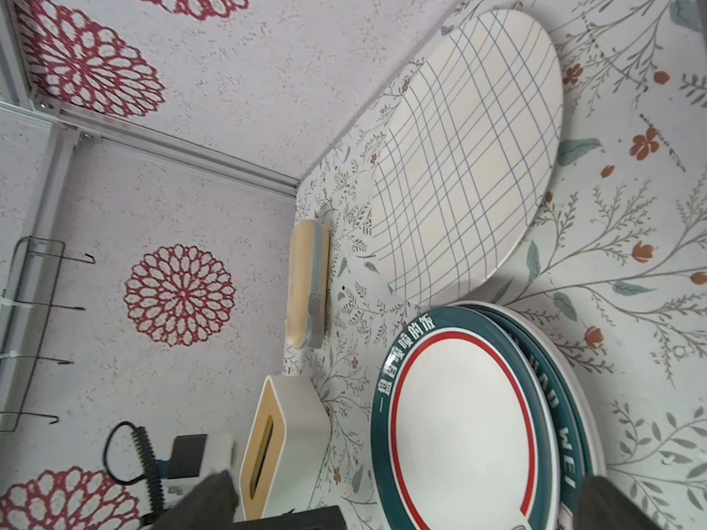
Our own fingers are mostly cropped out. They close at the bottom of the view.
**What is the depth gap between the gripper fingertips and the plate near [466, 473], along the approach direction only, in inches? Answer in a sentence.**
In the gripper's forward direction, the gap from the tips to the plate near [466, 473] measures 5.7 inches.

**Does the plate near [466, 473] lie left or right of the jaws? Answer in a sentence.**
Relative to the end effector, the plate near [466, 473] falls on the right.

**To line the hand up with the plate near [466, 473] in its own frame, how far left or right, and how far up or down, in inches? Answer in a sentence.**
To center the plate near [466, 473] on the tool axis, the gripper moves 1.8 inches to the right and 6.8 inches down.

